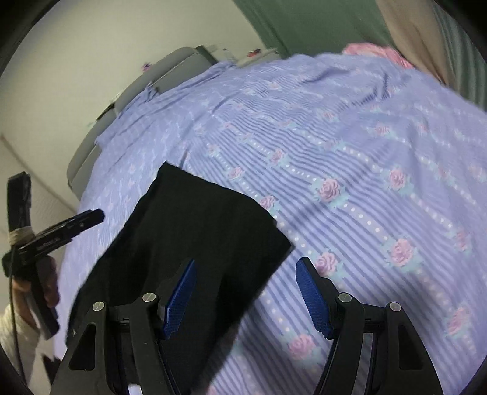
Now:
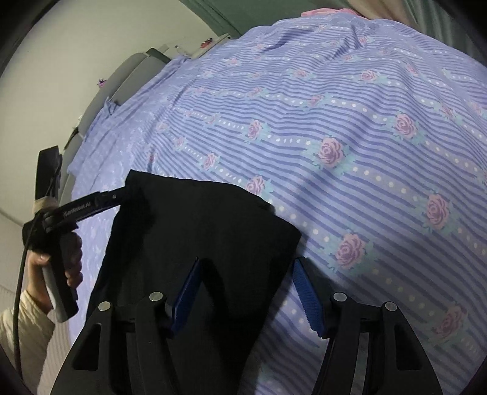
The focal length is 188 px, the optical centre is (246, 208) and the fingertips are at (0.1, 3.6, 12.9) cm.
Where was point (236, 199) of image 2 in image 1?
[247, 207]
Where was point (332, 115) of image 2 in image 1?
[340, 160]
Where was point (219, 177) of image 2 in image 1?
[240, 189]
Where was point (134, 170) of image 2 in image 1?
[166, 162]
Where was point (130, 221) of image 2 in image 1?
[151, 207]
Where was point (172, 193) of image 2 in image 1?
[196, 191]
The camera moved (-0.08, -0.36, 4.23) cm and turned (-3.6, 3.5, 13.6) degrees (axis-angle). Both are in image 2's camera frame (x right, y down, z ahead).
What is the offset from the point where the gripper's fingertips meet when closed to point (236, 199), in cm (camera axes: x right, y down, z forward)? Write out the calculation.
In image 1: (247, 207)
Lens distortion: small
Corrected for the turn = (247, 207) rotated by (3.6, -3.5, -13.6) degrees = (234, 196)
Parallax in y = 196 - 199 = -3 px, too small to triangulate
Depth ≈ 14.4 cm
Right of the camera = (x - centre x) × depth / focal length = (236 - 246) × 14.4 / 188 = -0.8 cm
Down from the camera = (y - centre y) × depth / focal length = (199 - 208) × 14.4 / 188 = -0.7 cm
From the fingertips = (right, down, depth) - fingertips = (-0.8, -0.7, 14.4) - (0.1, 3.6, 12.9) = (-0.9, -4.3, 1.5) cm
Would the fingertips close on that exact spot? no
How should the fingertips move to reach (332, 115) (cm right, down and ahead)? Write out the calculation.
In image 1: (340, 160)
Lens distortion: too large to triangulate
Depth ≈ 13.1 cm
Right of the camera ≈ 7.2 cm
Down from the camera ≈ -7.9 cm
From the fingertips = (right, down, depth) - fingertips = (7.2, -7.9, 13.1) - (0.1, 3.6, 12.9) = (7.1, -11.5, 0.2) cm
Would the fingertips close on that exact spot? no
